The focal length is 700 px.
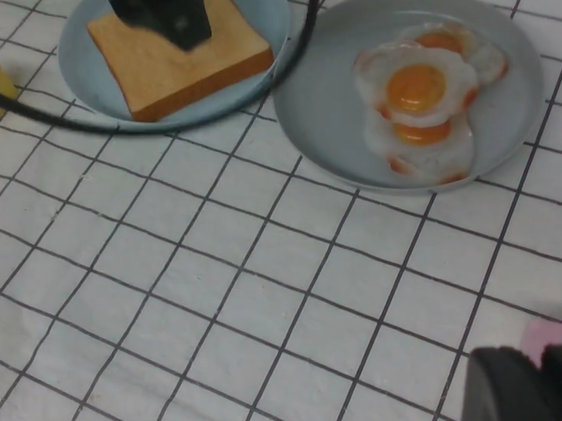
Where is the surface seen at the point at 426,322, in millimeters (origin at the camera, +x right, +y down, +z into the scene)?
(88, 68, 427)

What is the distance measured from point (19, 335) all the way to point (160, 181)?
14.4cm

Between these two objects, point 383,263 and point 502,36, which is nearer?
point 383,263

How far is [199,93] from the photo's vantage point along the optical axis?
1.748 ft

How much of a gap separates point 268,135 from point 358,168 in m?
0.07

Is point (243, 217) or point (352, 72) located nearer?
point (243, 217)

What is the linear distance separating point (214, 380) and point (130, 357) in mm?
57

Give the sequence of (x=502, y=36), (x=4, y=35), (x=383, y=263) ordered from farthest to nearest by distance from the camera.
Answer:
1. (x=4, y=35)
2. (x=502, y=36)
3. (x=383, y=263)

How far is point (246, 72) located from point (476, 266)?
8.90 inches

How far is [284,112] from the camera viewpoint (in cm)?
51.3

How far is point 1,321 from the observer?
45.6cm

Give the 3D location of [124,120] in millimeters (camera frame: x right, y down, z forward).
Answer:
(-118, -68, 524)

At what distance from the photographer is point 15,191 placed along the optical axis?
51.3 cm

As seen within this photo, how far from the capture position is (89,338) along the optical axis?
17.46 inches

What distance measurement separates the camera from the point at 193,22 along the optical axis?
41.5 centimetres

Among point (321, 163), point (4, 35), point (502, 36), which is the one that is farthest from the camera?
point (4, 35)

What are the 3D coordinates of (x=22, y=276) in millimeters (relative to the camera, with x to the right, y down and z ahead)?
(-178, 46, 473)

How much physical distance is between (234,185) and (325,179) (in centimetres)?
6.4

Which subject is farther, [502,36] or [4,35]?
[4,35]

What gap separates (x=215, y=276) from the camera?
1.504 ft

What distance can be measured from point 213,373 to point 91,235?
0.14 metres

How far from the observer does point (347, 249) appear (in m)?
0.46

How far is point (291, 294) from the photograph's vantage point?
1.462 ft
